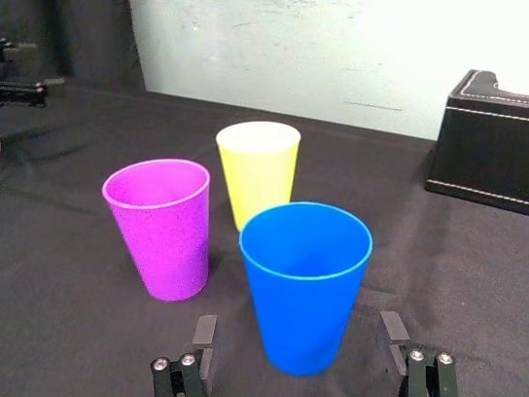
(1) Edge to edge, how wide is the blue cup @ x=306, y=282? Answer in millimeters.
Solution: about 54 millimeters
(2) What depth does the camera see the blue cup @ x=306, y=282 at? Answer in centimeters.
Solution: about 15.9 centimeters
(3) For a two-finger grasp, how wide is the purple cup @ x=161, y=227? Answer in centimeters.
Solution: about 5.3 centimeters
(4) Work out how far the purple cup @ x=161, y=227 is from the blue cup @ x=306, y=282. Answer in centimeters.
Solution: about 9.9 centimeters
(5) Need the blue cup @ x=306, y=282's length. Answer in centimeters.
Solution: about 9.1 centimeters
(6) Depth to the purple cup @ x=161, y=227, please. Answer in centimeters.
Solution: about 21.6 centimeters
